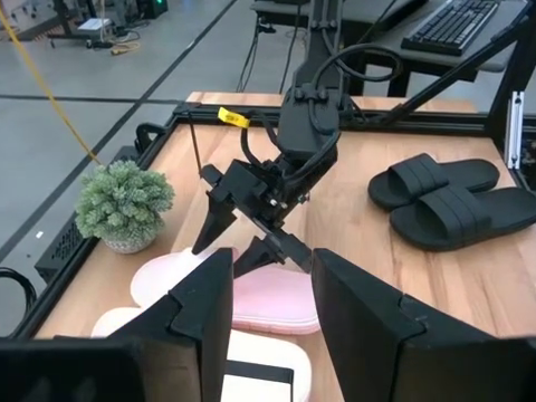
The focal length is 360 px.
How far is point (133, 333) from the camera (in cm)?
6.0
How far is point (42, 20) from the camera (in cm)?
458.2
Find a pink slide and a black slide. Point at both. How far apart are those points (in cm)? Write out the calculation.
Pink slide: at (274, 306), depth ≈ 42.9 cm
Black slide: at (412, 178), depth ≈ 61.0 cm
Offset in the image plane ≈ 30.0 cm
Depth offset = 61.0 - 42.9 = 18.1 cm
Distance = √(offset in the image plane² + depth offset²) = √(30.0² + 18.1²) = 35.0 cm
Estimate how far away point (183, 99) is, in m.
2.99
